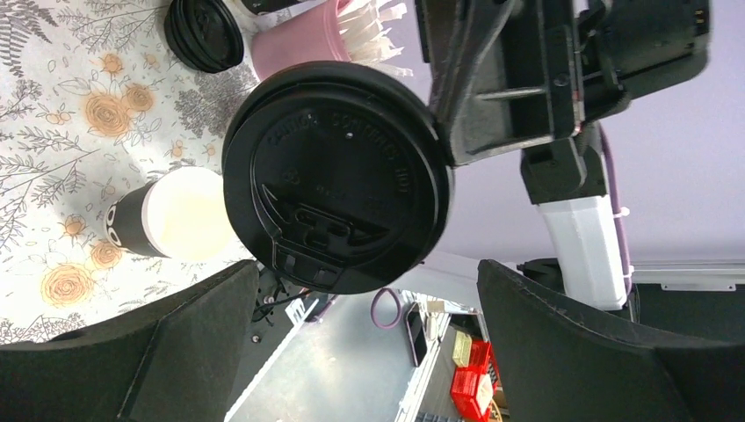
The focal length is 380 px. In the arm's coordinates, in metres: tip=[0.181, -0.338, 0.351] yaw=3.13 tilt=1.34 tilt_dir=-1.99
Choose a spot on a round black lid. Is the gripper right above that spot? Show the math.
Round black lid: at (339, 176)
Where the gripper would land: (368, 262)
Offset right in the picture ≈ -0.028 m
Offset up in the picture ≈ 0.026 m
Picture right, in the arm's axes = (cos(yaw), sin(yaw)) = (cos(3.13), sin(3.13)) = (-1.000, 0.012)
Picture up, in the arm's axes = (-sin(yaw), cos(yaw)) = (-0.012, -1.000)
Move = offset right × picture right + offset up × picture up = -0.028 × (-1.000, 0.012) + 0.026 × (-0.012, -1.000) = (0.028, -0.026) m
New position = tip + move = (0.181, -0.338) + (0.028, -0.026) = (0.209, -0.364) m
Distance to move = √(0.028² + (-0.026)²) = 0.038 m
Lined up (within 0.02 m)? 0.038 ≥ 0.02, so no
